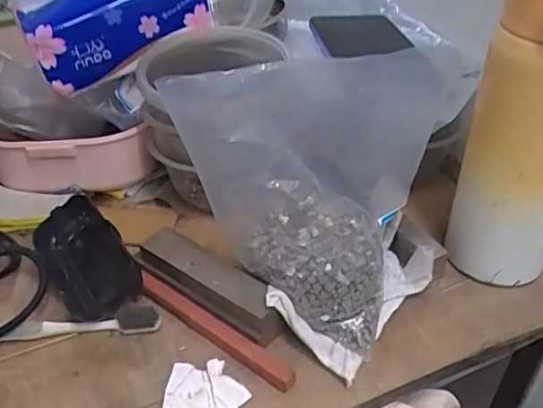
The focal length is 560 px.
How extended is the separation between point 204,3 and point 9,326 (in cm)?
28.4

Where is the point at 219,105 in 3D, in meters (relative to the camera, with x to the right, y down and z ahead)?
(-0.029, -0.056, 0.317)

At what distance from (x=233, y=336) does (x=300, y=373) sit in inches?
1.85

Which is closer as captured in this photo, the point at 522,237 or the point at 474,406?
the point at 522,237

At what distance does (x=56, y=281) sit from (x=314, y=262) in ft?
0.594

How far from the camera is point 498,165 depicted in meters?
0.345

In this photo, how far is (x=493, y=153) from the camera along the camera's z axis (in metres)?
0.344

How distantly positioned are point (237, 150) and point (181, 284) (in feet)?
0.319

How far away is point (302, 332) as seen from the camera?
34.9 centimetres

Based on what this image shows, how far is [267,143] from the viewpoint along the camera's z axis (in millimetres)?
345

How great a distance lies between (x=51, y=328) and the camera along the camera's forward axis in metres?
0.368

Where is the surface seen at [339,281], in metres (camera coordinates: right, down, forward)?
(0.041, 0.047, 0.341)

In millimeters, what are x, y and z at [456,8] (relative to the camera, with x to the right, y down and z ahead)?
(183, -193, 557)

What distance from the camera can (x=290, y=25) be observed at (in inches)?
21.23

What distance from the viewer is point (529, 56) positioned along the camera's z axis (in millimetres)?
301

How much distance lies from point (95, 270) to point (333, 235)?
16.7 centimetres

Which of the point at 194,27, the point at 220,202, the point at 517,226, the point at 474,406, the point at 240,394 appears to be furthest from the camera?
the point at 474,406

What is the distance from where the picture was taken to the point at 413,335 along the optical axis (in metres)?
0.361

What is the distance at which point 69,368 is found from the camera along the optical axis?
34.9cm

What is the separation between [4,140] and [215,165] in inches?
7.27

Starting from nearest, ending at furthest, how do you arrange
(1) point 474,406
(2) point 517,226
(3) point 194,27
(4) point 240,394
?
(4) point 240,394
(2) point 517,226
(3) point 194,27
(1) point 474,406

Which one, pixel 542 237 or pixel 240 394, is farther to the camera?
pixel 542 237

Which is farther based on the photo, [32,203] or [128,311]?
[32,203]
